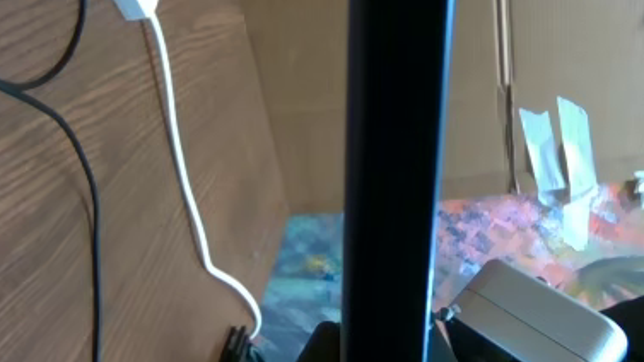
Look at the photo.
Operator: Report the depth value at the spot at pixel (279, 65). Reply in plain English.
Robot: The distance from the camera to the spot at pixel (279, 65) is 39.1 inches.
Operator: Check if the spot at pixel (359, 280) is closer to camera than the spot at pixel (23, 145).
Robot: yes
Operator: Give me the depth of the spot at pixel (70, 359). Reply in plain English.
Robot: The spot at pixel (70, 359) is at a depth of 16.7 inches.
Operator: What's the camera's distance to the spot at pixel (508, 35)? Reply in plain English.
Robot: From the viewpoint of this photo, the spot at pixel (508, 35) is 36.1 inches away.
